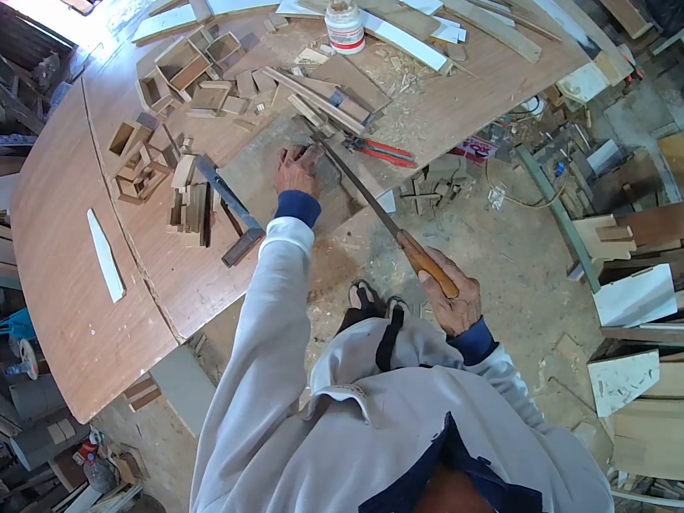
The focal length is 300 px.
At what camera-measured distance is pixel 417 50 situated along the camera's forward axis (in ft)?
1.732

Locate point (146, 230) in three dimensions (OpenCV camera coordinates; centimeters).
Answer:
(-49.3, -7.0, 64.1)

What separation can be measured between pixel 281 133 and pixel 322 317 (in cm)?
95.2

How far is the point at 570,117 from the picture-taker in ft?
3.658

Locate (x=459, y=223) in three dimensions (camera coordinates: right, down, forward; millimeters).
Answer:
(534, -155, 1290)

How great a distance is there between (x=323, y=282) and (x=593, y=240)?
1.356 metres

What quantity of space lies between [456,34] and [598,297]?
5.001ft

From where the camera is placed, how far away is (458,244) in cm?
129.6

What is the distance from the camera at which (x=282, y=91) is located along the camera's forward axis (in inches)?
23.16

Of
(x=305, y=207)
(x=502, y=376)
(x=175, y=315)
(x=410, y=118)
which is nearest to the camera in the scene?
(x=502, y=376)

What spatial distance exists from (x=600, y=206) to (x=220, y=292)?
1768mm

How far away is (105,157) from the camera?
2.157 ft

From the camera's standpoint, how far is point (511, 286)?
1.285 meters

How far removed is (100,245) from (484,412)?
0.955 m

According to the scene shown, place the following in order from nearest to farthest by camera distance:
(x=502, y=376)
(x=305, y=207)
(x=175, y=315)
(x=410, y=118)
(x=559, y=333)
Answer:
(x=502, y=376), (x=305, y=207), (x=410, y=118), (x=175, y=315), (x=559, y=333)

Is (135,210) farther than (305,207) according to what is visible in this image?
Yes

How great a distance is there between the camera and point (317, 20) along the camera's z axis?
1.973ft

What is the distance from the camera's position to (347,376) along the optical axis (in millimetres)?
434

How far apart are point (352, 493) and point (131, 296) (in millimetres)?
741

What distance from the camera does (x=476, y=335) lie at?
37.4cm

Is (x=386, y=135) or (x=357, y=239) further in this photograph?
(x=357, y=239)

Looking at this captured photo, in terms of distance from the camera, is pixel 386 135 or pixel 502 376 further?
pixel 386 135

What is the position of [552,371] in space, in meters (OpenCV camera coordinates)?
(1.173, 0.613, 1.262)
